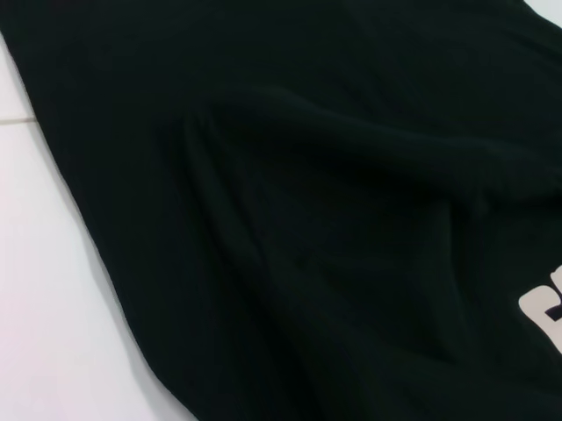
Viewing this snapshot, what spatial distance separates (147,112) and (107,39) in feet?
0.238

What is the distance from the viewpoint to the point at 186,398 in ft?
0.672

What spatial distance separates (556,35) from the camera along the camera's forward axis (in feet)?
1.668

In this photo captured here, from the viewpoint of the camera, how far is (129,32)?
1.151ft

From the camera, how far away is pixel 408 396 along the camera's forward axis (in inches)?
8.70

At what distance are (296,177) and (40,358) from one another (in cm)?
15.5

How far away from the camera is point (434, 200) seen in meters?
0.304

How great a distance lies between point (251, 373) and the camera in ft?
0.702

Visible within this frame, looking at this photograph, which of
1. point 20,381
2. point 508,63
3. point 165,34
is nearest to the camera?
point 20,381

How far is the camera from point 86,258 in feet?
0.777

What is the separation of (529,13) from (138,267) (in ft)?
1.574

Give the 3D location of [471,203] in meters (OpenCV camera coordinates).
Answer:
(0.113, -0.005, 0.310)

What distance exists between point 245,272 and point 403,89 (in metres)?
0.219

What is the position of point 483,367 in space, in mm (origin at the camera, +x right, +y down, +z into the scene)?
(93, 70, 243)

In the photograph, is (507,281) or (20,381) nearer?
(20,381)

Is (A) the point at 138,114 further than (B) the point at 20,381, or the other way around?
(A) the point at 138,114

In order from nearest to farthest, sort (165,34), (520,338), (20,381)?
(20,381) < (520,338) < (165,34)

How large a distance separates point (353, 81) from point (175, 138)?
6.01 inches

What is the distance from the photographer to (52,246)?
0.776 feet

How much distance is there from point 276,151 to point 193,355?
0.130 metres

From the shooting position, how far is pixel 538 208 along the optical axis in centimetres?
33.1

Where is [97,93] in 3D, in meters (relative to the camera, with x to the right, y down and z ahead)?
(-0.101, -0.068, 0.305)

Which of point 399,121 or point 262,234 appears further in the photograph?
point 399,121
